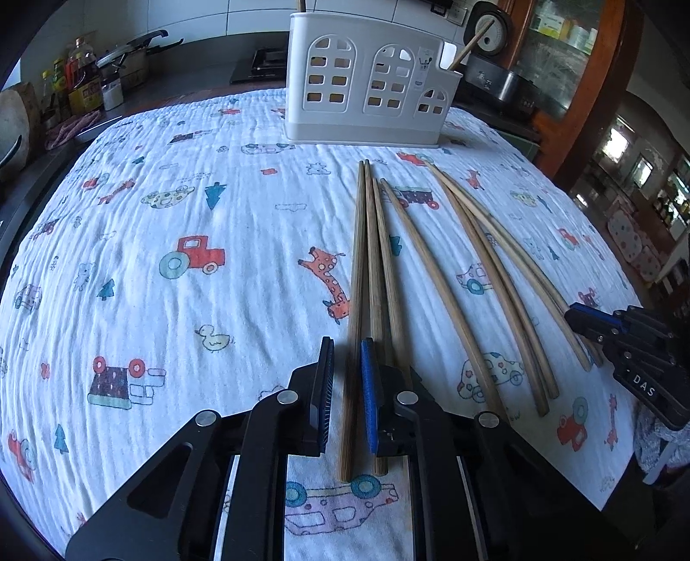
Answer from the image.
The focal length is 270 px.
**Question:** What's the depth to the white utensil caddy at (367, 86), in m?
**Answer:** about 0.211m

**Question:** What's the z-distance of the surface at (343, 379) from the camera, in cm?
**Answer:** about 12.0cm

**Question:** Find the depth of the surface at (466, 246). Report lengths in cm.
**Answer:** about 18.9cm

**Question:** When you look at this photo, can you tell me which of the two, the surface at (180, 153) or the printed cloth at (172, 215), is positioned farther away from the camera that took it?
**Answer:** the surface at (180, 153)

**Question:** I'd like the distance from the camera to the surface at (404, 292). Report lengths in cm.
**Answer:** about 15.4cm

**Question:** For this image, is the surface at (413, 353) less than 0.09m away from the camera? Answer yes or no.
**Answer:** no

